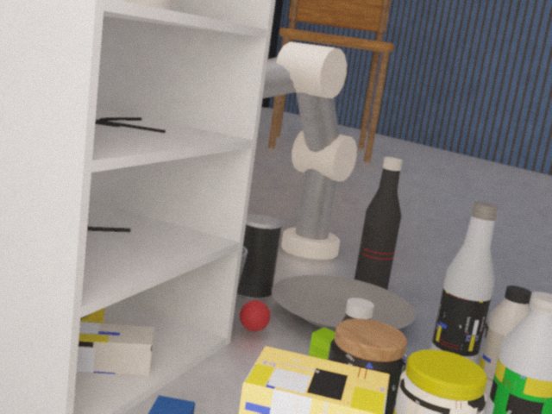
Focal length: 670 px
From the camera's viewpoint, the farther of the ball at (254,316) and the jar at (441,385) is the ball.
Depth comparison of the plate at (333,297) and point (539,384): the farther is the plate at (333,297).
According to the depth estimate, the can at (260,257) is 101.8 centimeters from the camera.
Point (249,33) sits 74.3 centimeters from the camera.
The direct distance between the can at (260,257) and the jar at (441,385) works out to 49.1 centimeters.
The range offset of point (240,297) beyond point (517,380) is 38.6 centimeters.
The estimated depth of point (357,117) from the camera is 382.3 centimeters.
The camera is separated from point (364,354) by 63.5 centimeters.
